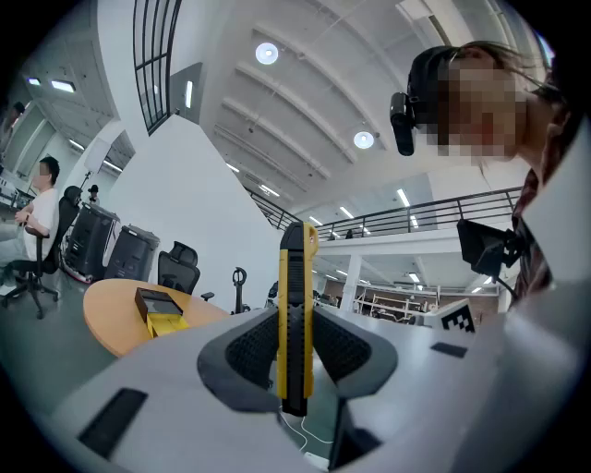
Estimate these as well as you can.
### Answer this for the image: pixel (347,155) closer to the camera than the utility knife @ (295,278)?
no

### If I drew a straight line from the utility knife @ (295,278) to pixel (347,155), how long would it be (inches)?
235.4

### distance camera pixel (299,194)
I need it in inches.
290.6

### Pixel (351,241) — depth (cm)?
367.9

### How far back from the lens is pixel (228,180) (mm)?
2829

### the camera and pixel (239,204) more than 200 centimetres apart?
yes

